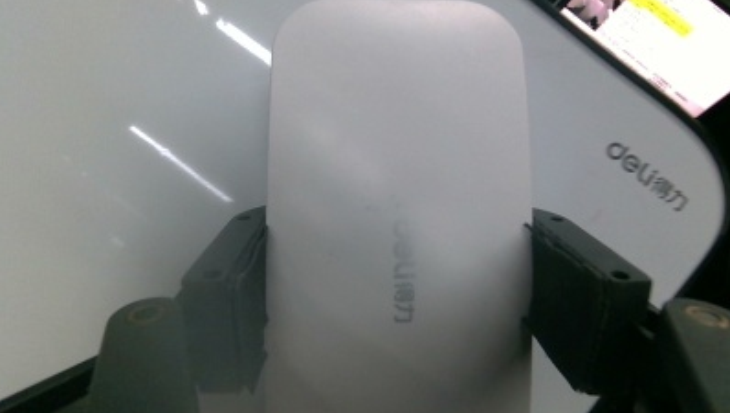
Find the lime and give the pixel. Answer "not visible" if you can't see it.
not visible
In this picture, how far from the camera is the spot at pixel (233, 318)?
6.9 cm
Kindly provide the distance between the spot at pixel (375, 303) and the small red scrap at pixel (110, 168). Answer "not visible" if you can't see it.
not visible
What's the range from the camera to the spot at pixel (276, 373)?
8.5 cm
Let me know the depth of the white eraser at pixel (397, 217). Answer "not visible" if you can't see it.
8.7 cm
